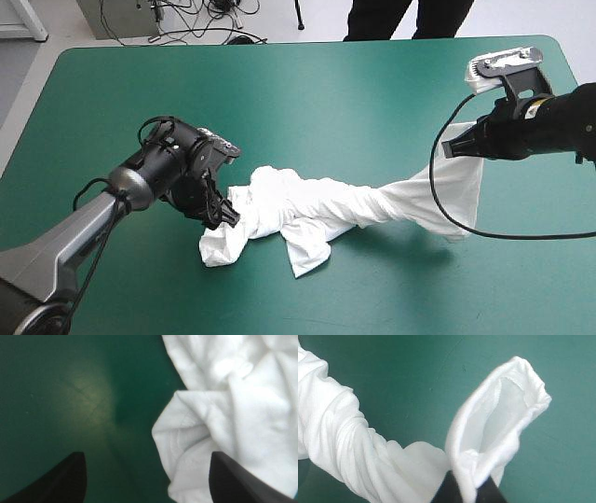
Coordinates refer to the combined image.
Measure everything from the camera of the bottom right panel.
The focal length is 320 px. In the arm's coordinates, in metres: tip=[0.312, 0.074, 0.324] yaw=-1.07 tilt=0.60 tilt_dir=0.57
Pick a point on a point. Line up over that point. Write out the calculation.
Point: pixel (466, 485)
Where the gripper would land: (475, 489)
Offset right in the picture ≈ 0.000 m
Offset up in the picture ≈ 0.004 m
Picture right, in the arm's axes = (cos(yaw), sin(yaw)) = (cos(-1.07), sin(-1.07)) = (0.480, -0.877)
Picture up, in the arm's axes = (-sin(yaw), cos(yaw)) = (0.877, 0.480)
Move = offset right × picture right + offset up × picture up = 0.000 × (0.480, -0.877) + 0.004 × (0.877, 0.480) = (0.004, 0.002) m
Target = tip + move = (0.312, 0.074) + (0.004, 0.002) = (0.316, 0.076) m
Length of the move = √(0.004² + 0.002²) = 0.004 m
Lined up before moving (within 0.02 m)? 0.004 < 0.02, so yes
